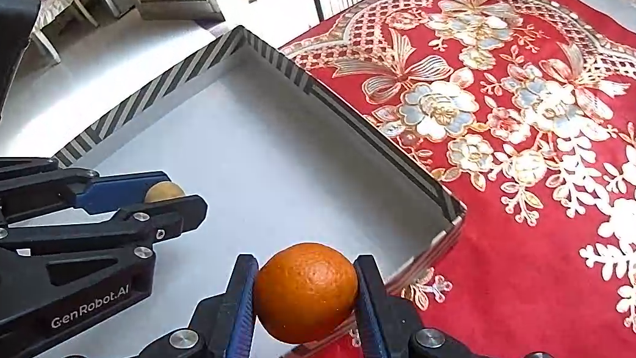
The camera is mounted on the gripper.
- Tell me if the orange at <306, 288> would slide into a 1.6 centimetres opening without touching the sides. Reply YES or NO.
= NO
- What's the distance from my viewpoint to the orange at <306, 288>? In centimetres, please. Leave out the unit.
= 10.3
